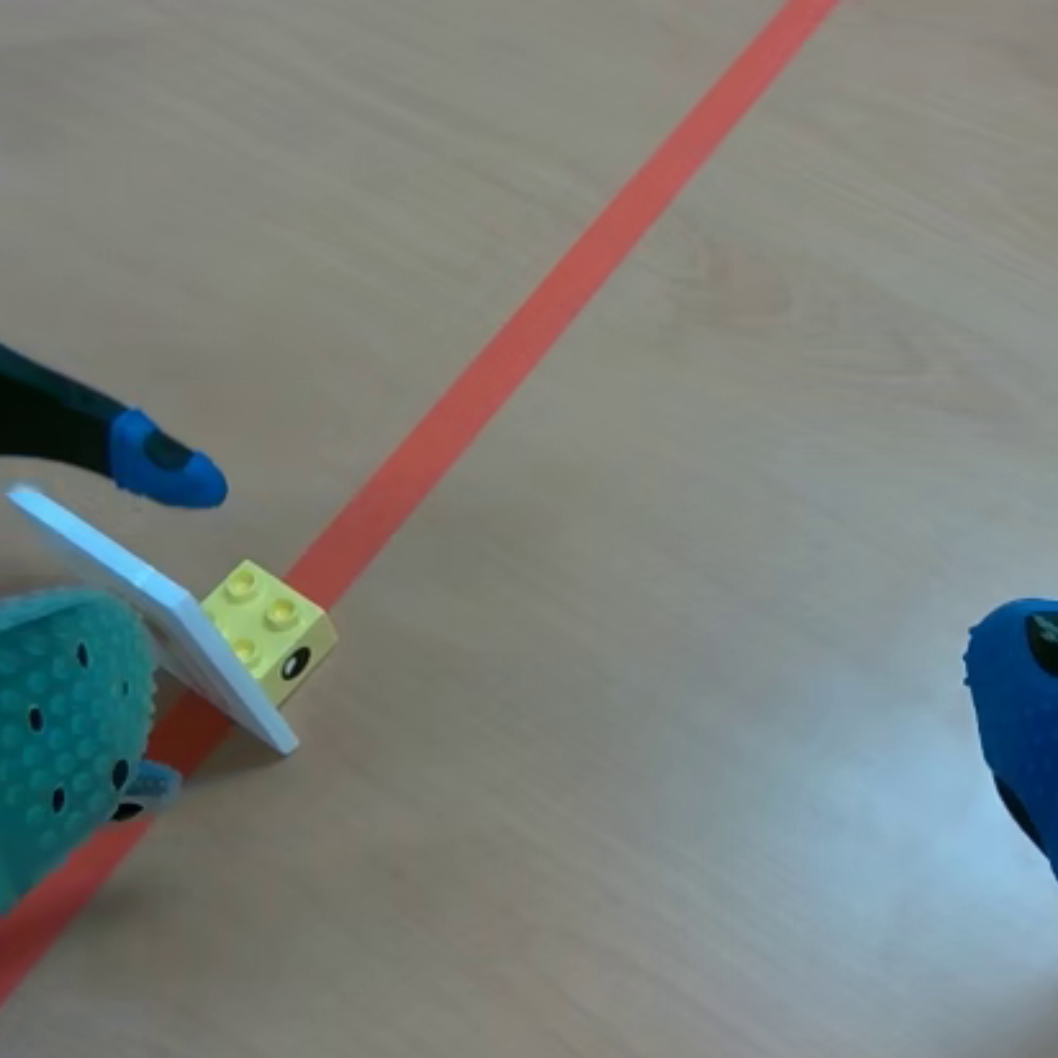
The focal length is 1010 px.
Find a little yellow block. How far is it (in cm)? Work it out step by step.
Location: (276, 630)
Edges: (224, 582), (311, 669)
Size in the image = sqrt((311 - 224)^2 + (669 - 582)^2) = 123 px
Physical size ≈ 3.6 cm
Distance from the camera = focal length * physical size / size in the image = 1010 * 3.6 / 123 = 29.6 cm
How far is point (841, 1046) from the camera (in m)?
0.269
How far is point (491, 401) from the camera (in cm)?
35.6
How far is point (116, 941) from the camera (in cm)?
27.3
